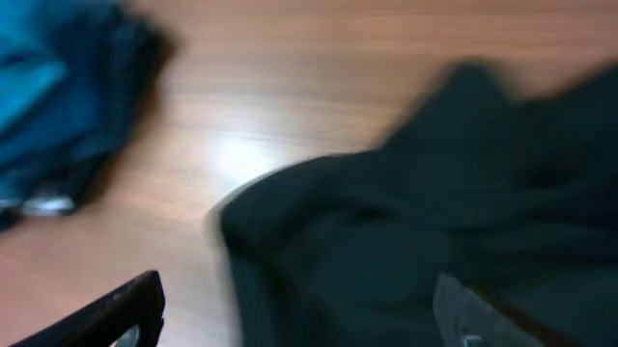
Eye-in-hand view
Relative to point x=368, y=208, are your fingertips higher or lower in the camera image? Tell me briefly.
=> In the camera image, the fingertips appear lower than point x=368, y=208.
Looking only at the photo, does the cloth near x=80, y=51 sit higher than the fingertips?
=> Yes.
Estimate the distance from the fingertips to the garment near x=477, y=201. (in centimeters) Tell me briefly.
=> Estimated at 19.7 cm.
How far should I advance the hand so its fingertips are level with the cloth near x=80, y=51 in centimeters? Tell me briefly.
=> Roughly 26.7 cm ahead of the tips.
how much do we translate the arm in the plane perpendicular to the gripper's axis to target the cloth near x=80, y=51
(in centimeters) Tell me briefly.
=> 23.3 cm to the left and 5.2 cm up.
